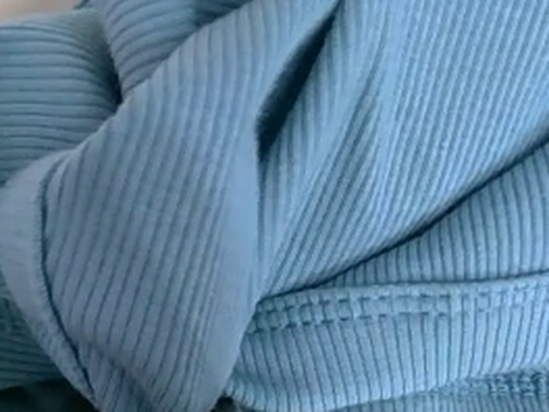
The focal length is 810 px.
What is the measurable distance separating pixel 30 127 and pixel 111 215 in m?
0.018

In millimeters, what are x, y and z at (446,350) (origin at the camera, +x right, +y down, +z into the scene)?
(26, 23, 128)

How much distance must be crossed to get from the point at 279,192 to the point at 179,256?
0.017 meters

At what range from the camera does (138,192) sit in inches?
4.06

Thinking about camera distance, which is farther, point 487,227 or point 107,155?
point 487,227

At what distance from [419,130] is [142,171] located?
0.041 meters

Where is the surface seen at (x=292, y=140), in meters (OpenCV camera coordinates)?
(0.002, -0.009, 0.112)

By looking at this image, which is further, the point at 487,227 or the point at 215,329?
the point at 487,227

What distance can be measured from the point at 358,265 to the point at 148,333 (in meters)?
0.038

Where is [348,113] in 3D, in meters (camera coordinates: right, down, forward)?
(0.010, -0.013, 0.116)

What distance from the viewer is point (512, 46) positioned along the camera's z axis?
4.77 inches

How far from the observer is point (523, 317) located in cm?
13.1

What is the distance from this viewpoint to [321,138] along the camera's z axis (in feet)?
0.370

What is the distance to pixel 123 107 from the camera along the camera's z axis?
0.349 feet

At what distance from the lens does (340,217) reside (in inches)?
4.65

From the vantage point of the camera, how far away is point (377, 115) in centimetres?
11.6

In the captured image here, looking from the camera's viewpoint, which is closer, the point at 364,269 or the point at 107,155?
the point at 107,155

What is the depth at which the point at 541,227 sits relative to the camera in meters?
0.129

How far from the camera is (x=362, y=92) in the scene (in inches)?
4.58

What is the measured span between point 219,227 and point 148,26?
0.031m

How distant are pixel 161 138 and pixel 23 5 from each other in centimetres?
5.4
